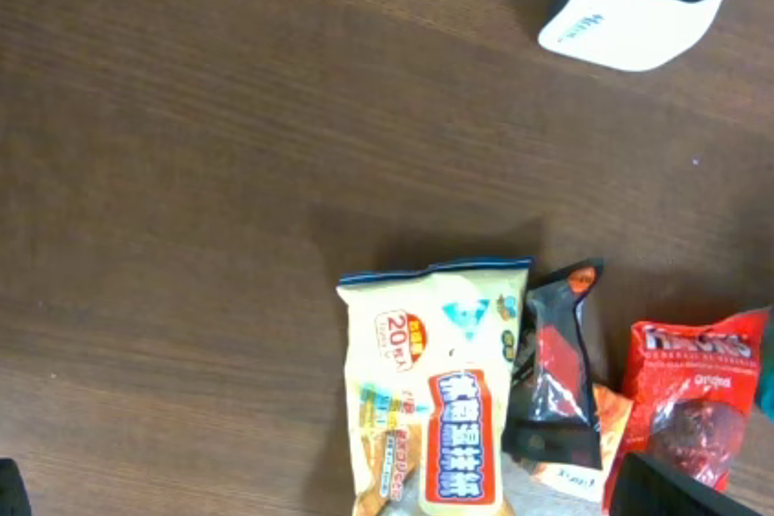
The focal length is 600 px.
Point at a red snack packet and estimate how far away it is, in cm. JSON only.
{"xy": [692, 379], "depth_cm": 40.0}
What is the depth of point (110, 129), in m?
0.373
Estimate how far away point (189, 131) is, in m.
0.380
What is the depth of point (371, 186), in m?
0.398
